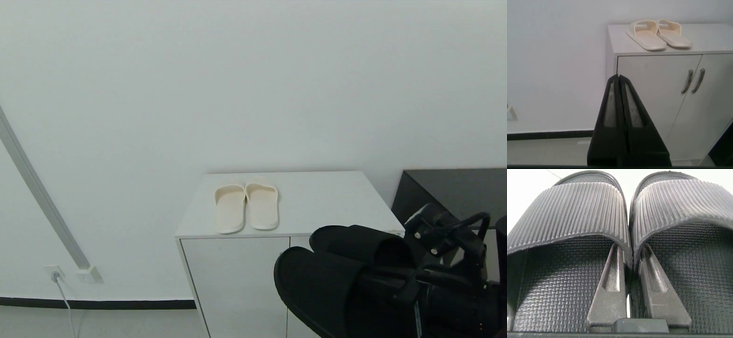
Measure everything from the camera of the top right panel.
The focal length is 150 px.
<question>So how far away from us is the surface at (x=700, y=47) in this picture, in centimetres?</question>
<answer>53.2 cm</answer>
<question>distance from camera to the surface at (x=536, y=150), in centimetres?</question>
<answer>101.6 cm</answer>
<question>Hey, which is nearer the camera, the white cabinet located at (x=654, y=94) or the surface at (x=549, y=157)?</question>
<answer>the white cabinet located at (x=654, y=94)</answer>
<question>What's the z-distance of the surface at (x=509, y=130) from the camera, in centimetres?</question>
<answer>99.6 cm</answer>
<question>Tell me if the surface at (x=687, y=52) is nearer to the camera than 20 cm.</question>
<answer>no</answer>
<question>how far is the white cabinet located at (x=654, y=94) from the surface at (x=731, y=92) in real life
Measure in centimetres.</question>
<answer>32.1 cm</answer>
